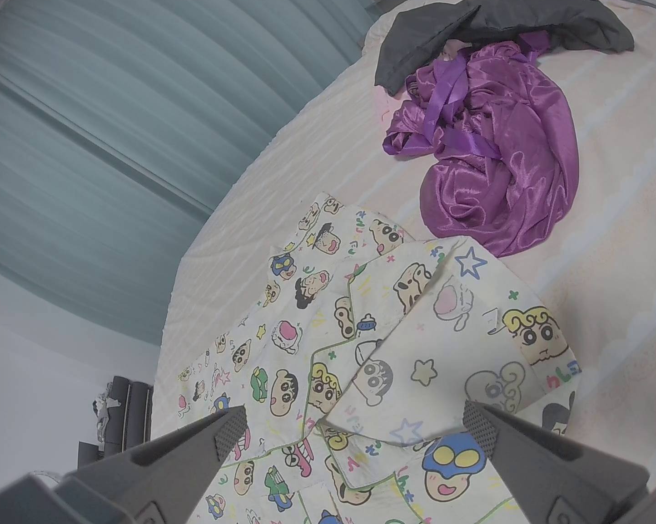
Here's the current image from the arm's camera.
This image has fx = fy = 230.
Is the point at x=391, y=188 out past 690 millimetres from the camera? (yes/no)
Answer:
No
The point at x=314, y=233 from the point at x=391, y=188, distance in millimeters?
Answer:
The distance separating the point at x=314, y=233 and the point at x=391, y=188 is roughly 133 millimetres.
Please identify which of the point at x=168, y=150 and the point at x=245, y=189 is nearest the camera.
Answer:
Looking at the point at x=168, y=150 and the point at x=245, y=189, the camera sits closer to the point at x=245, y=189.
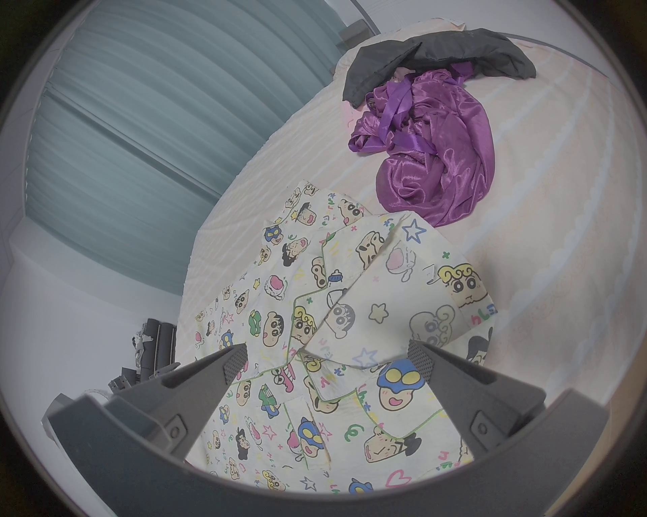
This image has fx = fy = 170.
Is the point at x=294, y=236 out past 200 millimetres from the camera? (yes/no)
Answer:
Yes
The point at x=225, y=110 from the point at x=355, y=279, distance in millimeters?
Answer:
The distance separating the point at x=225, y=110 and the point at x=355, y=279 is roughly 1483 millimetres.
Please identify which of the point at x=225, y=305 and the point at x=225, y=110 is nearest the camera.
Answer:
Looking at the point at x=225, y=305 and the point at x=225, y=110, the camera sits closer to the point at x=225, y=305.
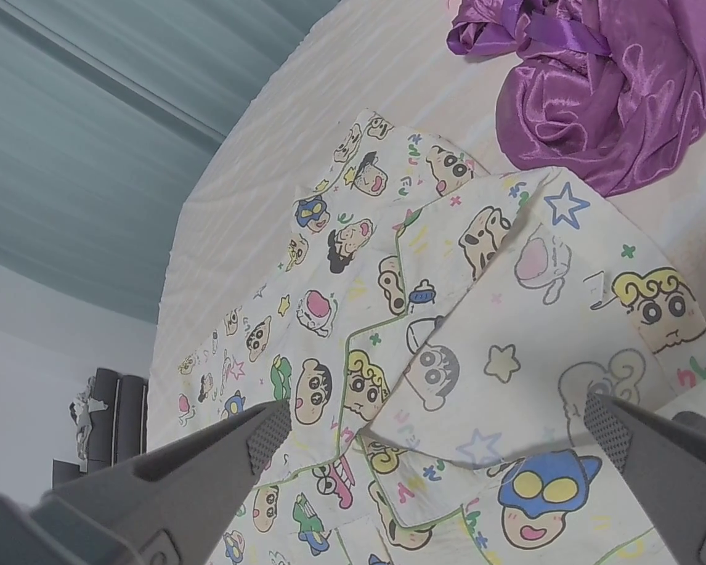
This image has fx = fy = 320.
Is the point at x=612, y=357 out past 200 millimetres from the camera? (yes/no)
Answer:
No
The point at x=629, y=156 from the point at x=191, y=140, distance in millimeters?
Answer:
The distance separating the point at x=629, y=156 and the point at x=191, y=140 is roughly 1704 millimetres.
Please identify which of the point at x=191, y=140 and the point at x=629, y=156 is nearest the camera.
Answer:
Looking at the point at x=191, y=140 and the point at x=629, y=156, the camera sits closer to the point at x=629, y=156.
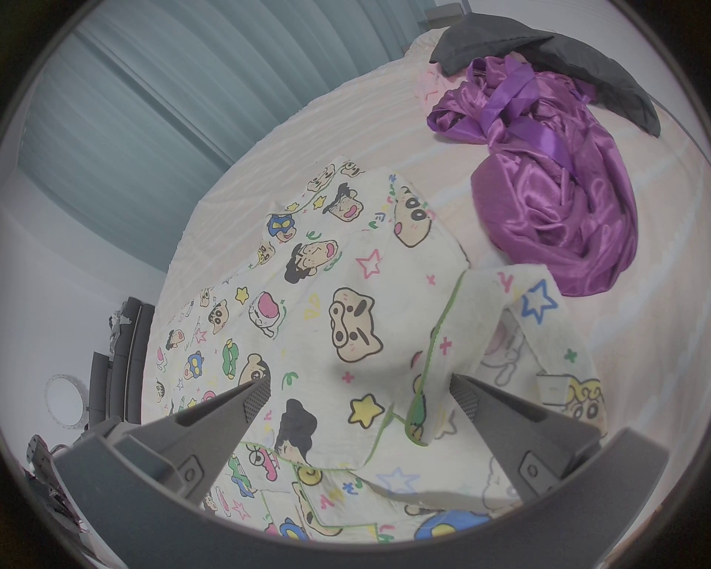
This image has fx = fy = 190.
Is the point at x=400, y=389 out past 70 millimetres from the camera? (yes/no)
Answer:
Yes
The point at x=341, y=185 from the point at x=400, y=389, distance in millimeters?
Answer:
The distance separating the point at x=341, y=185 and the point at x=400, y=389 is roughly 217 millimetres.
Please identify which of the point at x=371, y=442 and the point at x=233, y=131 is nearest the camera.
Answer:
Looking at the point at x=371, y=442 and the point at x=233, y=131, the camera sits closer to the point at x=371, y=442.
